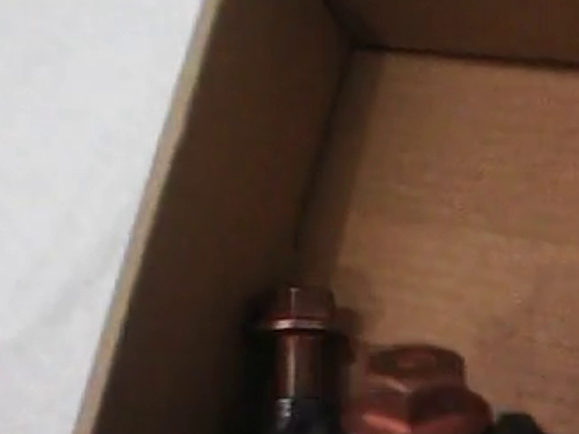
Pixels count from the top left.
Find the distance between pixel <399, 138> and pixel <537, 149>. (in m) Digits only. 0.031
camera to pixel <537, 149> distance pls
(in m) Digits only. 0.183
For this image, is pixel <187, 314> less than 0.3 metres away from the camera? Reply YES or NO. YES
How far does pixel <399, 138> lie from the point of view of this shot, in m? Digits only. 0.194
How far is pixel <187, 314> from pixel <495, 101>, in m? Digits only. 0.084
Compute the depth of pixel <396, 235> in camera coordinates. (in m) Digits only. 0.187
